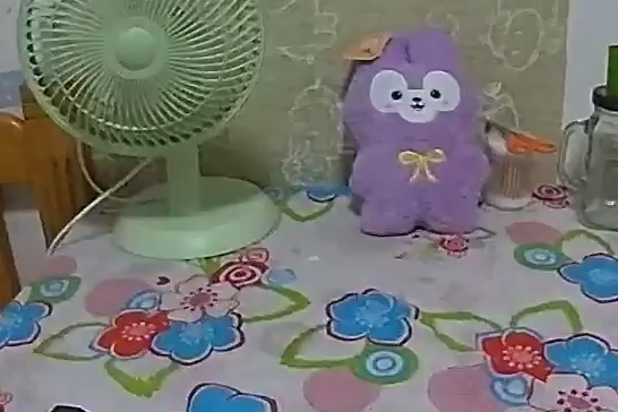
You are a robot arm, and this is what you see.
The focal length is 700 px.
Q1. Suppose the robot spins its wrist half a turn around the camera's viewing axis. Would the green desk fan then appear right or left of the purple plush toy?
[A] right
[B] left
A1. A

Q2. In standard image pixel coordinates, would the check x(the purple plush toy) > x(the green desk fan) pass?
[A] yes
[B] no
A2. A

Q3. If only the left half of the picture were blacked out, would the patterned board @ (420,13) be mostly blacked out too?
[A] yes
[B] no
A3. B

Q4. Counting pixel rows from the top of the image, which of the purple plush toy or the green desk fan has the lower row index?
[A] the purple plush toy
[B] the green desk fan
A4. B

